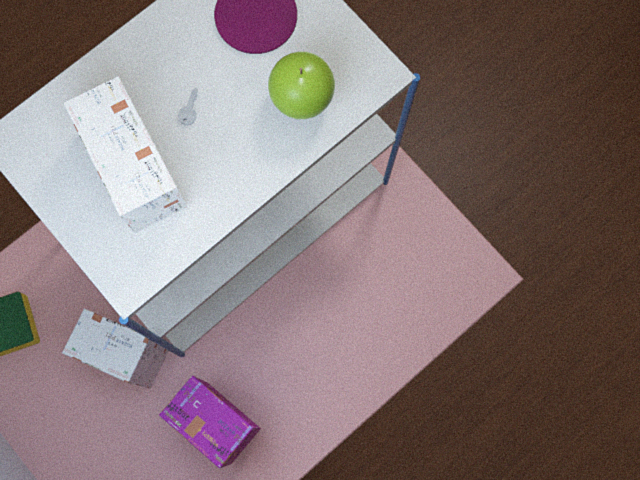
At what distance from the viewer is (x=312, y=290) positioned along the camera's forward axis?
4.130 feet

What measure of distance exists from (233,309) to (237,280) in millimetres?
42

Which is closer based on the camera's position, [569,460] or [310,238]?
[310,238]

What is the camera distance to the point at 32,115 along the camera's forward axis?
35.42 inches

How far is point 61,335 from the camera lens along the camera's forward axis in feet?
4.07

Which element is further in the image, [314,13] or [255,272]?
[255,272]

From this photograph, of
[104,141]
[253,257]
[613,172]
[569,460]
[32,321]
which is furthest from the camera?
[613,172]

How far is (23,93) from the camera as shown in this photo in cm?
222.5

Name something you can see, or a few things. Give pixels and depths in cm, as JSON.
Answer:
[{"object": "key", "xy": [188, 110], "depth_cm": 89.8}]

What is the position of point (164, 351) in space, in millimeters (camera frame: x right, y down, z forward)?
(-218, 156, 1210)

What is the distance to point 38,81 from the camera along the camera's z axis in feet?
7.33

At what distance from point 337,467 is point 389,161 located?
1061mm

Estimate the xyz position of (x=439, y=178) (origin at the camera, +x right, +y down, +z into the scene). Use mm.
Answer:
(302, -155, 2185)

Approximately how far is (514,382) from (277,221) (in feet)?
3.90

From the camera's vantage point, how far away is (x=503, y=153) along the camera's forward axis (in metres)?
2.20

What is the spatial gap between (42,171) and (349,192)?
51.1 centimetres

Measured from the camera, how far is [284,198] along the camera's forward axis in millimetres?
1079

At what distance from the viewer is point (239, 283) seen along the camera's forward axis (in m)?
1.25
